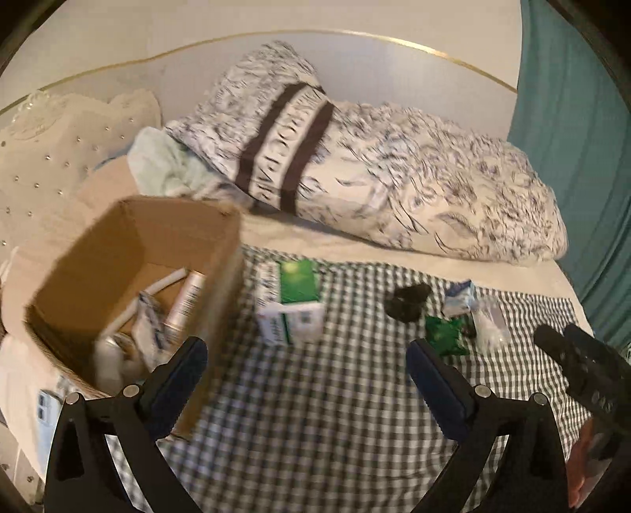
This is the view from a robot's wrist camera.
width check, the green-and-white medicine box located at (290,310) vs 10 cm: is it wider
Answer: no
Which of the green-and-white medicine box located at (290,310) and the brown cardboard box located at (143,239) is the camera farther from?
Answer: the brown cardboard box
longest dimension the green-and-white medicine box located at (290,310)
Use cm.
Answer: 11.4 cm
